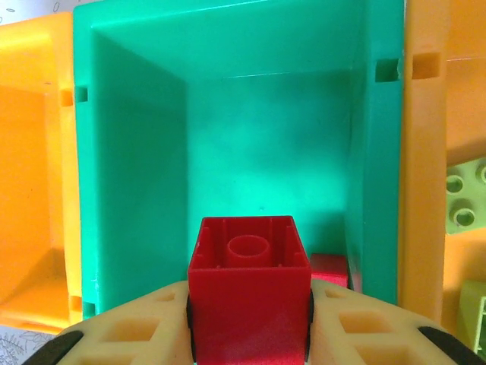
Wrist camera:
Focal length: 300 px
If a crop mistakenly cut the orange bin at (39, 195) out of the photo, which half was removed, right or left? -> left
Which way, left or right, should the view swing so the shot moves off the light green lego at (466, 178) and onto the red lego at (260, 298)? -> left
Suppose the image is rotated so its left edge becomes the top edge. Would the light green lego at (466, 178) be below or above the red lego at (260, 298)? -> below
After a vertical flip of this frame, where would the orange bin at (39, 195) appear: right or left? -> left
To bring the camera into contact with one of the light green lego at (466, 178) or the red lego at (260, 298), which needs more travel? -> the light green lego
